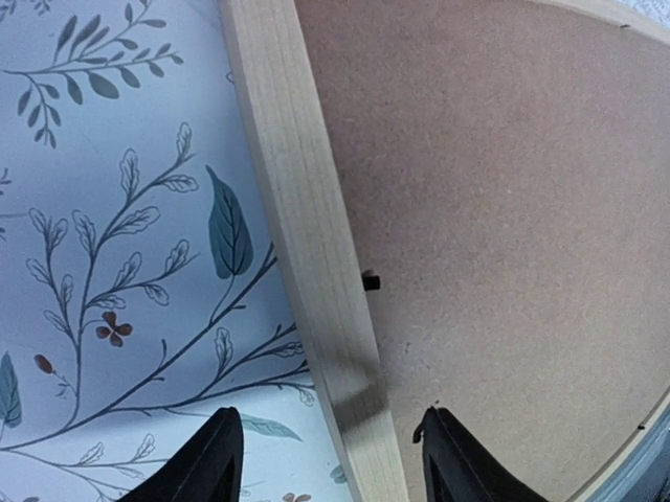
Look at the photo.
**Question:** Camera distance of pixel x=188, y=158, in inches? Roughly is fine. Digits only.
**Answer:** 4

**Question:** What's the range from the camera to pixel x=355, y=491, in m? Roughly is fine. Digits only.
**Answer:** 0.11

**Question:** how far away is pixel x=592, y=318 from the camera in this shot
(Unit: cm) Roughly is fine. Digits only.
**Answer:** 15

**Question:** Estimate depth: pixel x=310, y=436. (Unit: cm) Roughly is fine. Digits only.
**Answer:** 12

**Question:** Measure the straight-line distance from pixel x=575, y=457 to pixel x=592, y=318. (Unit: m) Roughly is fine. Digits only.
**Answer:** 0.10

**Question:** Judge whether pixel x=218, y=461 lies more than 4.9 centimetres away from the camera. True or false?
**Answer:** true

